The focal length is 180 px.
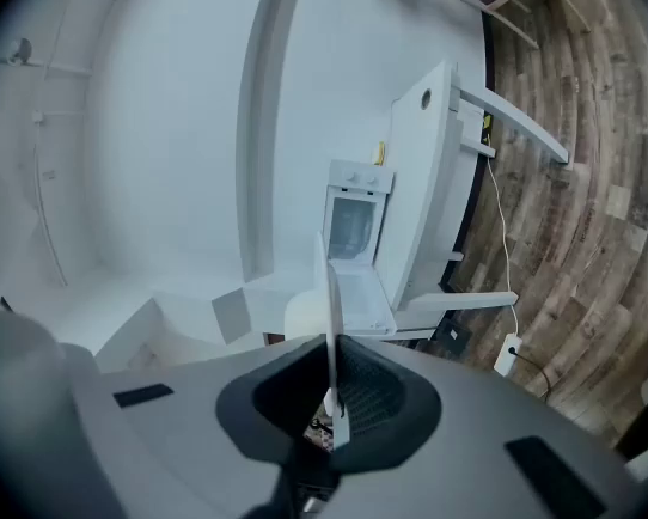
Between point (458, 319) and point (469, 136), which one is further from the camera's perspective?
point (458, 319)

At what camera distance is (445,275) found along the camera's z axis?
123.4cm

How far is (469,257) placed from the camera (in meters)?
1.047

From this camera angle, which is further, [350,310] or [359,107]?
[359,107]

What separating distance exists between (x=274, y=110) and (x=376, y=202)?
2.479 feet

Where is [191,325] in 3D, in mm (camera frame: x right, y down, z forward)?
(-876, 449, 1048)

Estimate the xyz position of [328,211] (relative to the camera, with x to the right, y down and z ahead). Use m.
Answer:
(0.015, -0.192, 0.701)

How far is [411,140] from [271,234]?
2.996 feet

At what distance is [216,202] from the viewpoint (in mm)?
871

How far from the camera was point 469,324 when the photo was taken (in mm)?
976

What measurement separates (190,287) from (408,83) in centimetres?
174.6

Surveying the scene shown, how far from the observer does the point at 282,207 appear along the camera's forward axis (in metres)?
1.029

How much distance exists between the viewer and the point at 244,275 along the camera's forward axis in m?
1.078

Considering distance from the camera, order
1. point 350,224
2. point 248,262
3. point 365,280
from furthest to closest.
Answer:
point 248,262 > point 350,224 > point 365,280

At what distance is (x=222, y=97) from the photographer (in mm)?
628

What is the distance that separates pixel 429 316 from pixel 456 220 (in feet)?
2.370

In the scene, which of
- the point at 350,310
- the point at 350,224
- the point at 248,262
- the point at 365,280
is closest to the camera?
the point at 350,310

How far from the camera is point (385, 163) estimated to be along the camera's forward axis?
73.5cm

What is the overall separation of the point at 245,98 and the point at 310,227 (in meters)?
0.796

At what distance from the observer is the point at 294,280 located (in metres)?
1.160

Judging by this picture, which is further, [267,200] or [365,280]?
[267,200]

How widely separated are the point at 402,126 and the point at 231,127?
0.781 metres

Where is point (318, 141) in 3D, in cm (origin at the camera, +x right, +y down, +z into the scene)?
(-3.9, -63.0, 85.5)
